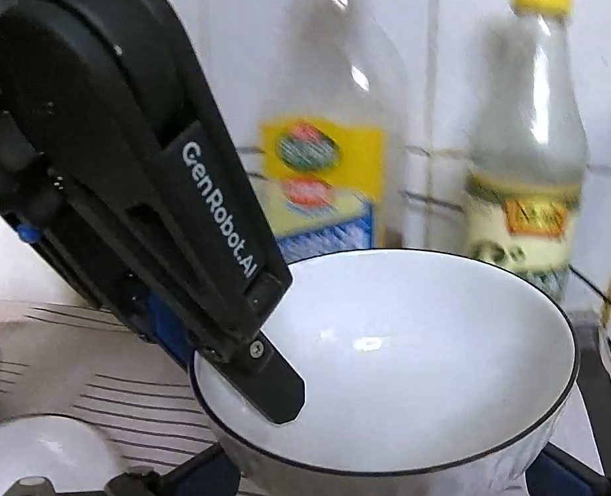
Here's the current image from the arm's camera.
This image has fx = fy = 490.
Question: How far from the camera would you say pixel (381,160) is, in centimetres? A rough figure will do. Just the number.
Answer: 25

Question: How far does the camera sit from pixel (202,180), in centimetres? A rough figure will do. Just the number.
Answer: 9

Question: Next: pixel (110,346) or pixel (178,47), which is closer to the camera?
Answer: pixel (178,47)

